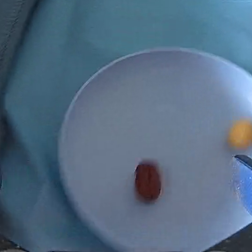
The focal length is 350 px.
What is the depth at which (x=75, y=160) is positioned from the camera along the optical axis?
10.64 inches

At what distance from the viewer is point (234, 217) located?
26.3 centimetres

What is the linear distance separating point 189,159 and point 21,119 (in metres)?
0.149

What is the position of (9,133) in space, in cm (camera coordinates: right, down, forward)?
(-10.2, 0.8, 29.4)

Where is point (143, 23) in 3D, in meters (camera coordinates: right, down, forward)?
(0.019, -0.114, 0.377)

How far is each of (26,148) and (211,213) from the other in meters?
0.159

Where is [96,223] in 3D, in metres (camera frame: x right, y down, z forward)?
(-0.021, 0.069, 0.241)

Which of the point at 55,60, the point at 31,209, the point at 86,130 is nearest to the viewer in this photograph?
the point at 31,209

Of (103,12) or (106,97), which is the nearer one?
(106,97)

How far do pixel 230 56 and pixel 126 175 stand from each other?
179mm

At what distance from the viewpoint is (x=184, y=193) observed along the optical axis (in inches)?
10.95

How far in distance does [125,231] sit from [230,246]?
18.8 centimetres

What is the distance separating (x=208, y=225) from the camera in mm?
262

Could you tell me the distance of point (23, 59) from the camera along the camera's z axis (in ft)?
1.110

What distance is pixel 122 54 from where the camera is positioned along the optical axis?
35.4cm

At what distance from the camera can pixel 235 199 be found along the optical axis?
0.272 metres

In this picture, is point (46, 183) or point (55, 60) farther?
point (55, 60)

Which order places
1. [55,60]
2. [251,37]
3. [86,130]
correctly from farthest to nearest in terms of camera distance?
1. [251,37]
2. [55,60]
3. [86,130]

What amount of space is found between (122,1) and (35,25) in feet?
0.355

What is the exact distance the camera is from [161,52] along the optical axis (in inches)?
12.75

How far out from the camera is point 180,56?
0.325 metres

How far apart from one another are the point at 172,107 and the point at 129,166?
2.77 inches

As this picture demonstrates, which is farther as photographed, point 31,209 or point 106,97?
point 106,97
